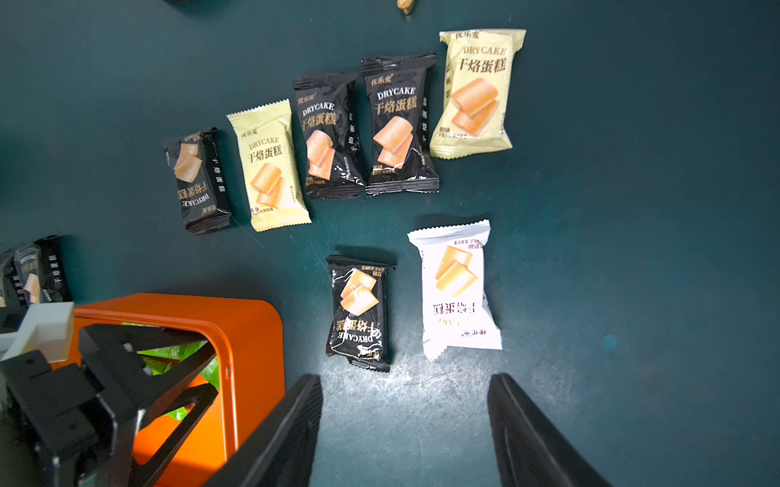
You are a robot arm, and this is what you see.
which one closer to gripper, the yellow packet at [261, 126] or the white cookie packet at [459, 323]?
the white cookie packet
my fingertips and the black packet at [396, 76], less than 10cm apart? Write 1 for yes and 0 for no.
0
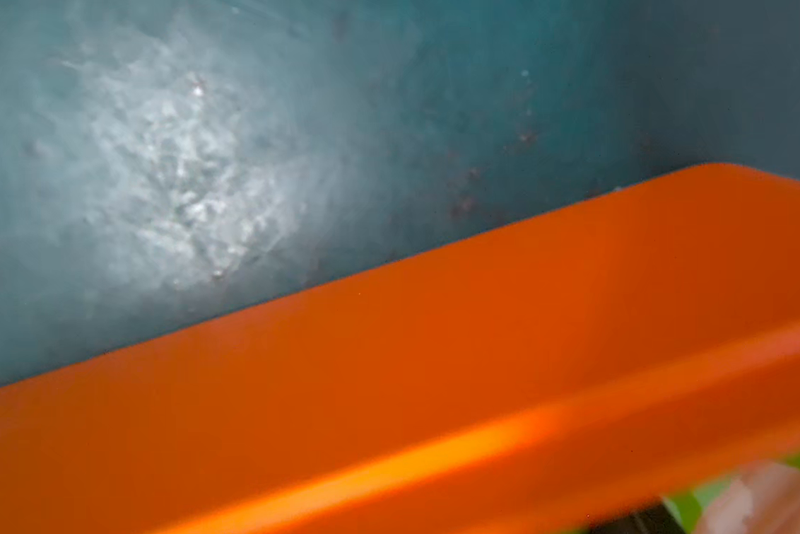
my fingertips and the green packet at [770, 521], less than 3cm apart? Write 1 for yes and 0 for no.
0
